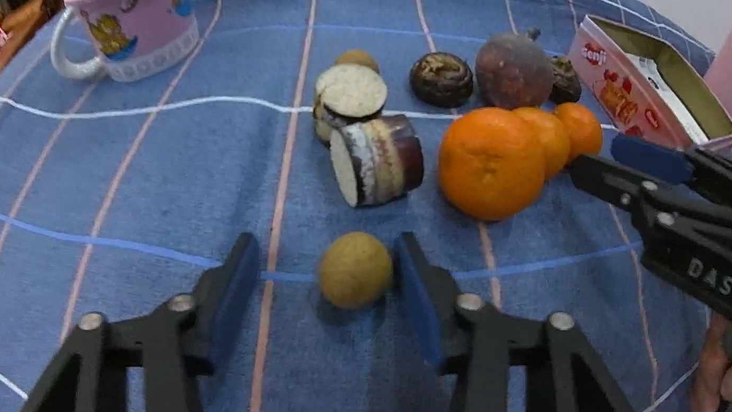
grip width for the small round tan fruit @ (356,268) (millimetres) ... 25
the large orange @ (491,168) depth value (millimetres) ... 108
farthest of the small round tan fruit @ (356,268) and the pink cartoon mug @ (133,6) ... pink cartoon mug
